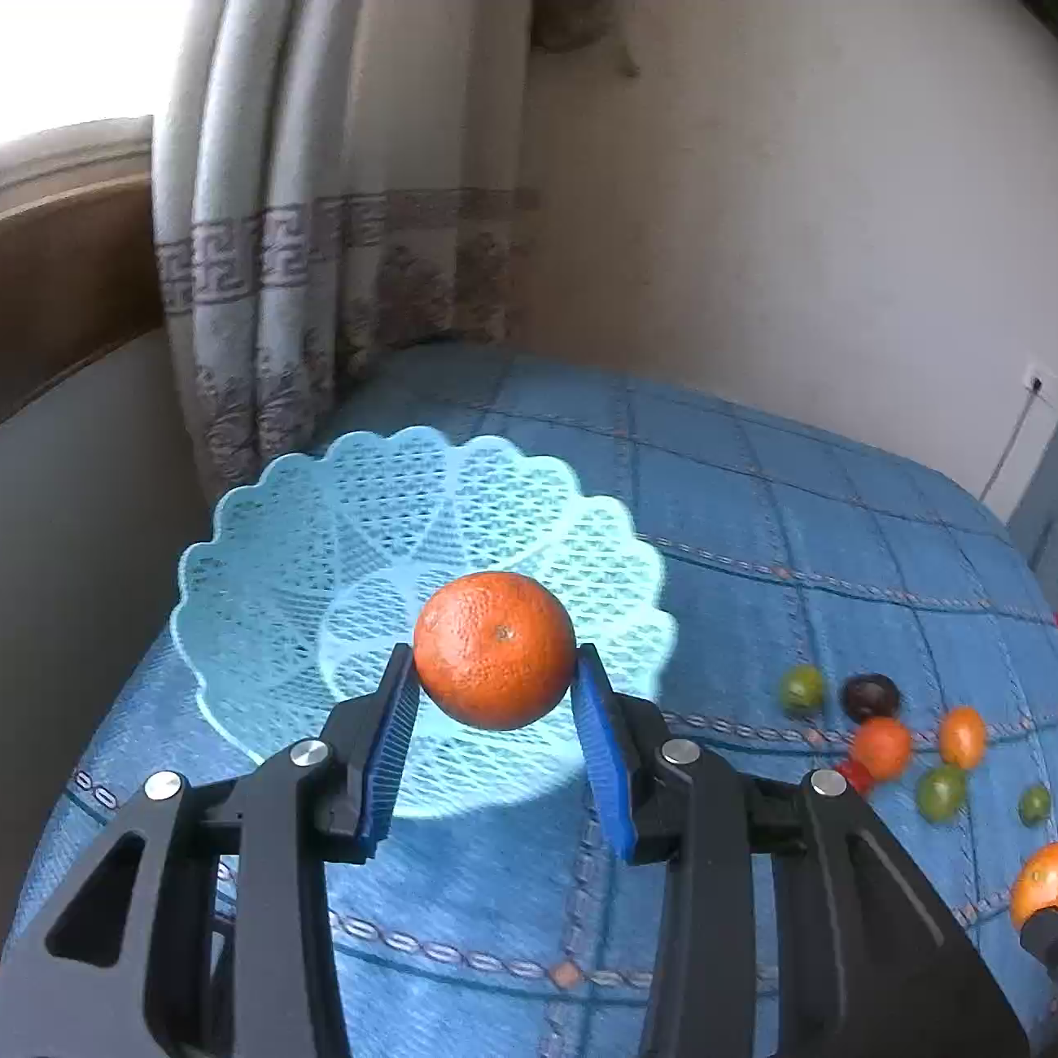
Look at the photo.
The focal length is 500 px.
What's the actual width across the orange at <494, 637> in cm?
3.6 centimetres.
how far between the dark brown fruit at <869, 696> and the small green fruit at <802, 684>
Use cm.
4.5 centimetres.
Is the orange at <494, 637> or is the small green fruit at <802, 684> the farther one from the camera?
The small green fruit.
